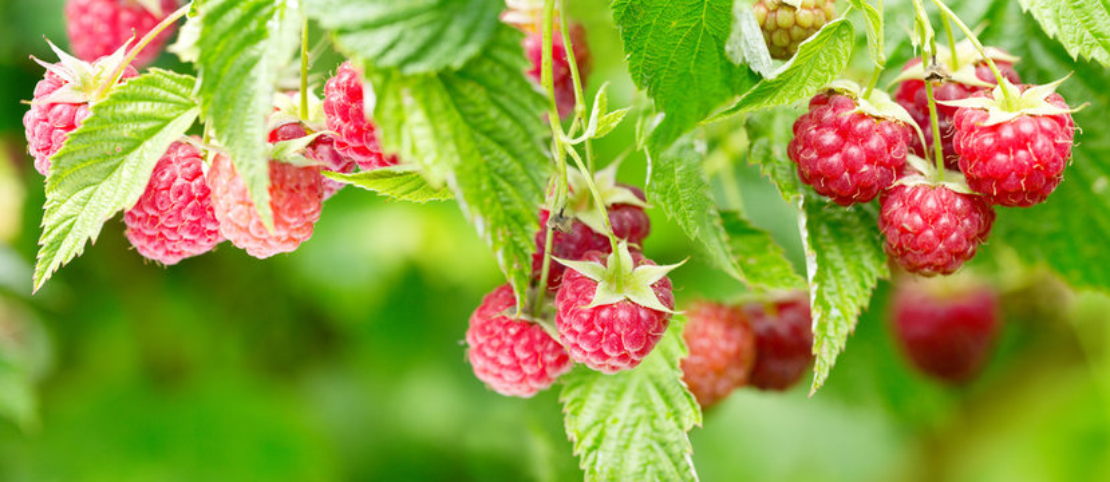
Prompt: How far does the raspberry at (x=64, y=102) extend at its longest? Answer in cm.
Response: 2 cm

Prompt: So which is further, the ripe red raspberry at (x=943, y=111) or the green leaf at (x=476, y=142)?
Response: the ripe red raspberry

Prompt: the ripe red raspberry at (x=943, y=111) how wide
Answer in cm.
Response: 2 cm

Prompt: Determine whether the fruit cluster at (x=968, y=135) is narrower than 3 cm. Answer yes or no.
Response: no

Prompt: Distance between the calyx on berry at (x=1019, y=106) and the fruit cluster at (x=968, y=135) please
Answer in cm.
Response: 1 cm

